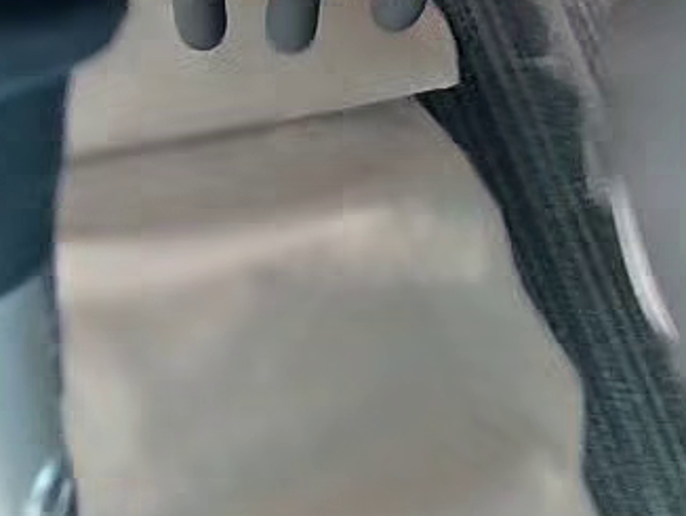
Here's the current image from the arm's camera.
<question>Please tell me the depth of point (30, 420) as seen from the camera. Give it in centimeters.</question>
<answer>about 7.5 cm</answer>
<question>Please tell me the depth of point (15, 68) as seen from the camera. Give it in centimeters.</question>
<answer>about 5.0 cm</answer>
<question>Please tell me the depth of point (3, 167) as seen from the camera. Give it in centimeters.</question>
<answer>about 5.6 cm</answer>
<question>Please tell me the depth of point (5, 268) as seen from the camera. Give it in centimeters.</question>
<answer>about 6.3 cm</answer>
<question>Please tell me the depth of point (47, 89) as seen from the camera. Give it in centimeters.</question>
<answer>about 5.6 cm</answer>
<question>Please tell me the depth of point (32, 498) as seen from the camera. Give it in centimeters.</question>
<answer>about 8.0 cm</answer>
